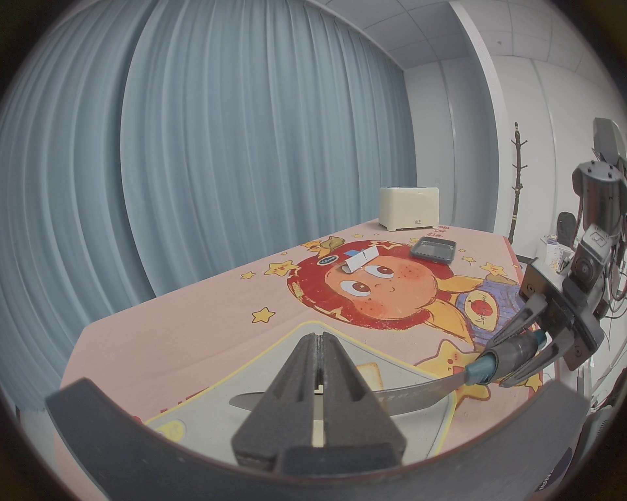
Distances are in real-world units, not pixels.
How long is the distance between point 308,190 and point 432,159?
224.0cm

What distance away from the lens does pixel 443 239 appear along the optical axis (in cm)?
42.3

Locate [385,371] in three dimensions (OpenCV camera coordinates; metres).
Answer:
(0.073, 0.123, 0.139)

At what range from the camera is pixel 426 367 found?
131 millimetres

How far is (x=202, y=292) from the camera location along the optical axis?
32.6 cm

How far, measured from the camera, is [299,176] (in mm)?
1052

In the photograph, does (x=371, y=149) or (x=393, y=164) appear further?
(x=393, y=164)

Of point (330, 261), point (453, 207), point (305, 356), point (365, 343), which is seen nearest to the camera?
point (305, 356)

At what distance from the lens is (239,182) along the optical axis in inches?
32.41

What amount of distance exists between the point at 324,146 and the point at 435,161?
2.012m

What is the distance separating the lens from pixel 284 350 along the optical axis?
0.181 metres

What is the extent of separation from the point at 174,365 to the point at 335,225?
130.0cm

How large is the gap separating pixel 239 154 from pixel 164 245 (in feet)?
1.969

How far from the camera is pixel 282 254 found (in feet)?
1.614

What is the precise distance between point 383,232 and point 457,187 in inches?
93.19

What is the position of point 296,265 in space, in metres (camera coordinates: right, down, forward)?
(-0.040, 0.041, 0.415)

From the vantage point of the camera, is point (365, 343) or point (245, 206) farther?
point (245, 206)

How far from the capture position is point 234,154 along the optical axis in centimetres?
77.2

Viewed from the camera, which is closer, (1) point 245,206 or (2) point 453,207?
(1) point 245,206

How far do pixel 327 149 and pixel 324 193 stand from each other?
0.332 metres

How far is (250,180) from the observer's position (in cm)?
84.2

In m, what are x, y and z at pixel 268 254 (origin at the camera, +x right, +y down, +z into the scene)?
(-0.269, 0.034, 1.013)

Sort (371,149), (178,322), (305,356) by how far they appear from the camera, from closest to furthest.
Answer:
(305,356), (178,322), (371,149)
